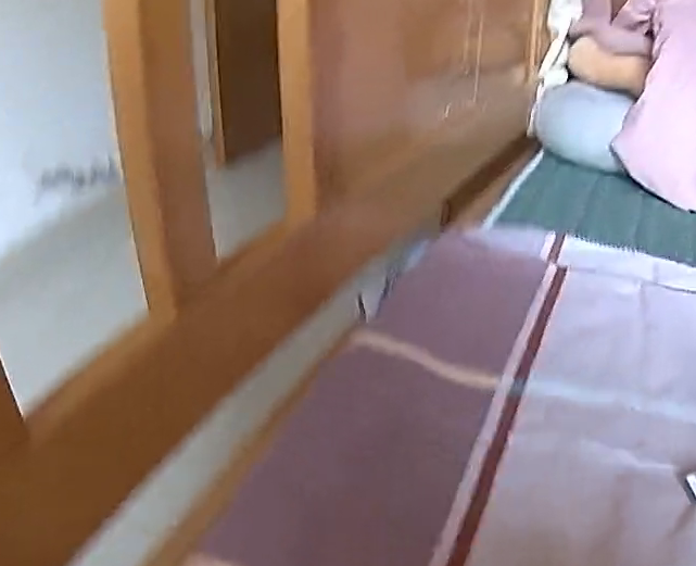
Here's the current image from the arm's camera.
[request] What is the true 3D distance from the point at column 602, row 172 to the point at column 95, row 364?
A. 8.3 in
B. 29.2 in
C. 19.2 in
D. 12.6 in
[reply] B
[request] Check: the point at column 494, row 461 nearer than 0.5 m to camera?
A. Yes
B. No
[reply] A
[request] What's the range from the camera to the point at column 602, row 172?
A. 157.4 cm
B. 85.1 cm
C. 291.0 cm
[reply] B
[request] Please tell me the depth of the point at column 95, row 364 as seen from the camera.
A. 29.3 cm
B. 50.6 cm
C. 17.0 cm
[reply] A
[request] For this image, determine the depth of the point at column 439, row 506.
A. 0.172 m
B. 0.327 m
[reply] B
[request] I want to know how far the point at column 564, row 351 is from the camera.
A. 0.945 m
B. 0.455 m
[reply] B
